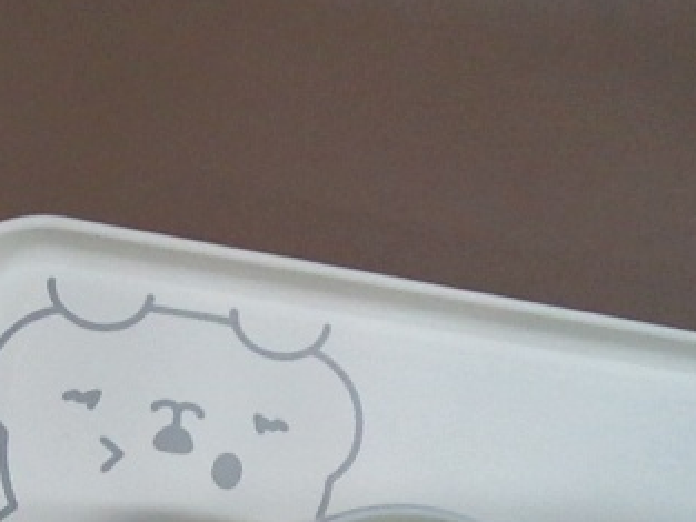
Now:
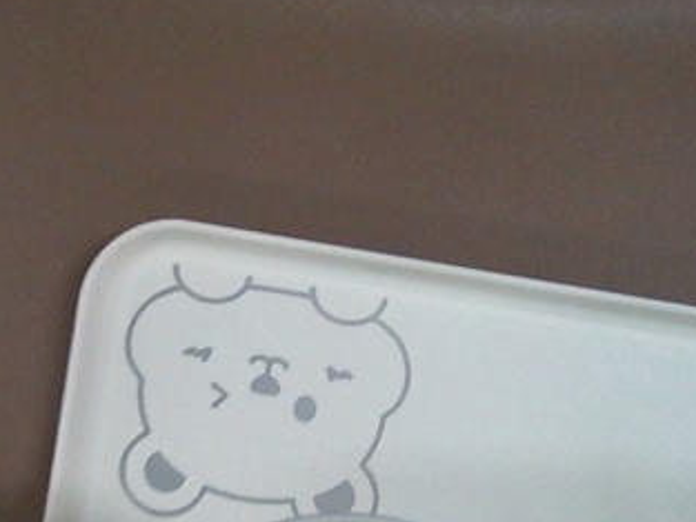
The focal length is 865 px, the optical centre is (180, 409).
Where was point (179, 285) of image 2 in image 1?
[55, 306]
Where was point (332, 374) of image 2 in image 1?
[261, 424]
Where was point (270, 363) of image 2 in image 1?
[179, 410]
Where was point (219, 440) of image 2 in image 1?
[111, 516]
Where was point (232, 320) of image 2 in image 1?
[128, 354]
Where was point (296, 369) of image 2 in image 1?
[214, 419]
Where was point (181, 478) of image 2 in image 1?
out of view
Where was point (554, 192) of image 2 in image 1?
[532, 191]
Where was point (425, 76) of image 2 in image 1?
[371, 44]
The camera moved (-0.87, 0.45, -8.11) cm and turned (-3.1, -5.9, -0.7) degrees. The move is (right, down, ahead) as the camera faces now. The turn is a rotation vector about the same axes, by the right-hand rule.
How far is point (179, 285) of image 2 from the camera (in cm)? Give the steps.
In image 1: (55, 306)
Lens distortion: small
With the camera's turn undone = (55, 306) rotated by (3.1, 5.9, 0.7) degrees = (146, 258)
Shift in x = 146 - 179 = -33 px
Pixels from centre = 146 - 180 = -34 px
Depth = (focal length * move right - pixels from centre * move ahead) / shift = (865 * (-0.87) - (-34) * (-8.11)) / (-33) = (-752.55 - 275.74) / (-33) = -1028.29 / (-33) = 31.2 cm
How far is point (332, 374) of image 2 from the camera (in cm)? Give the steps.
In image 1: (261, 424)
Lens distortion: small
With the camera's turn undone = (261, 424) rotated by (3.1, 5.9, 0.7) degrees = (352, 379)
Shift in x = 352 - 332 = 20 px
Pixels from centre = 352 - 180 = 172 px
Depth = (focal length * move right - pixels from centre * move ahead) / shift = (865 * (-0.87) - 172 * (-8.11)) / 20 = (-752.55 - (-1394.92)) / 20 = 642.37 / 20 = 32.1 cm
